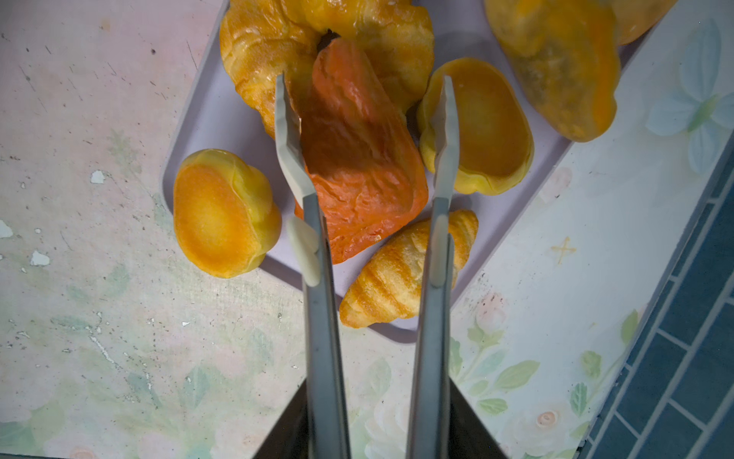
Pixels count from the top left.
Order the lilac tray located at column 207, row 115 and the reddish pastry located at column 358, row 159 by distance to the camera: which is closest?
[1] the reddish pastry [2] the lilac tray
1
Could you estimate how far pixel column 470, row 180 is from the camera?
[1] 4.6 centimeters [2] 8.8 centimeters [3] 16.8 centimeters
3
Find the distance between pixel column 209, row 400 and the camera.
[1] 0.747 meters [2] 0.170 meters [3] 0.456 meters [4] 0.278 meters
4
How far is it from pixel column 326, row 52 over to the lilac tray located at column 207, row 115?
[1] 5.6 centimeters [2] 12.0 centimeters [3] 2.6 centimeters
2
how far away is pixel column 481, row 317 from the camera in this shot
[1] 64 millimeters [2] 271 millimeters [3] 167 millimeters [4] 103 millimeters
2
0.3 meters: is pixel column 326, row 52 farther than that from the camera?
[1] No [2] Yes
1
